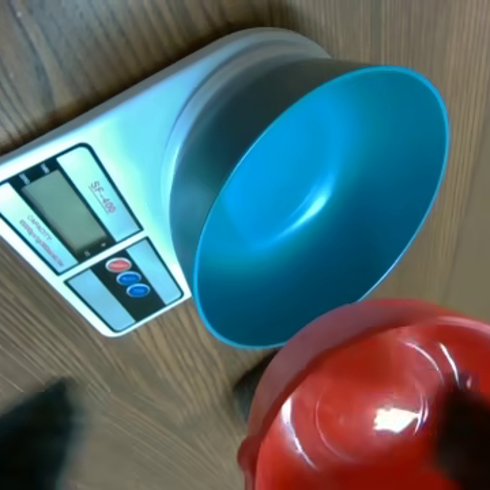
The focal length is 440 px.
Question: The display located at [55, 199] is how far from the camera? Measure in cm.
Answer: It's 22.3 cm away.

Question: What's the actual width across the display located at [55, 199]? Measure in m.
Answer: Just about 0.021 m.

